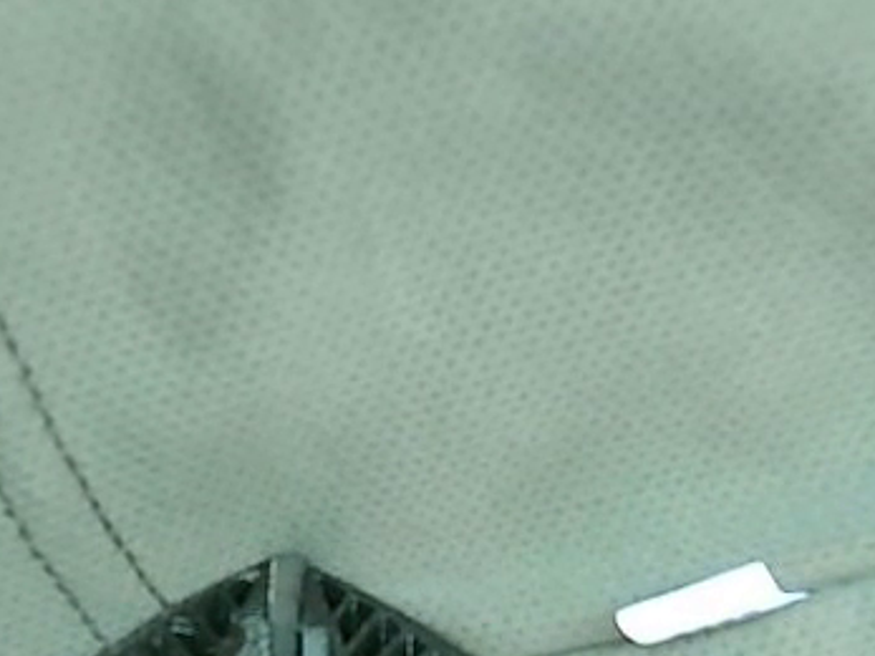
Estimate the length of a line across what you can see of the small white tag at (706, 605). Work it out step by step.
True size ~ 2.1 cm
Endpoints: (621, 634), (777, 582)
Size in the image = sqrt((777 - 621)**2 + (634 - 582)**2) = 164 px
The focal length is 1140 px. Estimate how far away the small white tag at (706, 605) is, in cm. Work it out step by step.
Depth = focal length * true size / size in the image = 1140 * 2.1 / 164 = 14.6 cm
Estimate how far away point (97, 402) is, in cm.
13.7
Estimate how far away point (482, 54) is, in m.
0.136
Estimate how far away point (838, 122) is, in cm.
14.0
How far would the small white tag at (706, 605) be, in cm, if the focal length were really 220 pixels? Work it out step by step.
Depth = focal length * true size / size in the image = 220 * 2.1 / 164 = 2.8 cm
